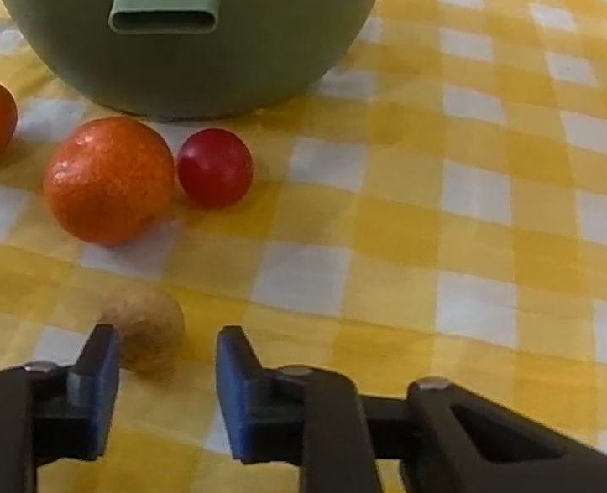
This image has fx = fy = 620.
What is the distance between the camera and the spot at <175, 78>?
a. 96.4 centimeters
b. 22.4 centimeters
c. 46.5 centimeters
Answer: b
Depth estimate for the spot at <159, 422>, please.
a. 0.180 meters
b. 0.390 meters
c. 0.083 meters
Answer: a
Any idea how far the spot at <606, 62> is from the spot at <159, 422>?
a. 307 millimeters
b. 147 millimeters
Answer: a
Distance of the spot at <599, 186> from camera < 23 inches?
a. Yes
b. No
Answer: a
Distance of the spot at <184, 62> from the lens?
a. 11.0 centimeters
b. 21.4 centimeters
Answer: b
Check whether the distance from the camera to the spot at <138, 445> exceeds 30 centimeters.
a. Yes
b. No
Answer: b
